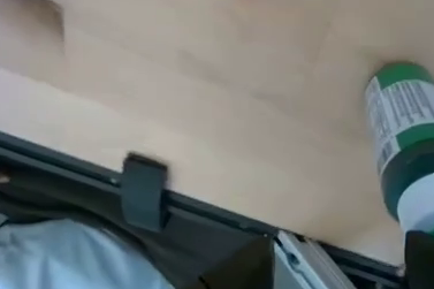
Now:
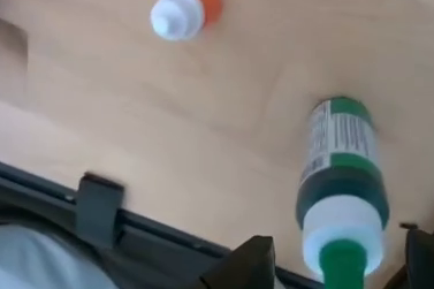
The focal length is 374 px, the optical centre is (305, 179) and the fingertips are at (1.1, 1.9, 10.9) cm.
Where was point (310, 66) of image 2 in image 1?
[358, 22]
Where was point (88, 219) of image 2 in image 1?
[133, 203]
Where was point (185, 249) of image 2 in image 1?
[233, 229]
